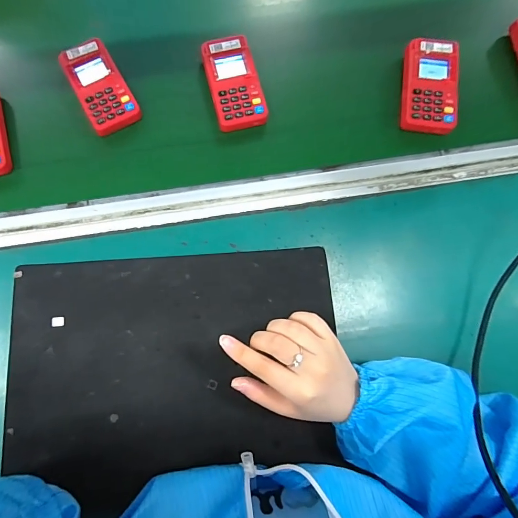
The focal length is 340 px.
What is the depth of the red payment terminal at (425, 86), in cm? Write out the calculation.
Opposite edges: (433, 39), (427, 133)
Physical size ≈ 12.0 cm
Size in pixels = √((433 − 427)² + (133 − 39)²) = 94 px
Distance = focal length × physical size / size in pixels = 340 × 12.0 / 94 = 43.4 cm
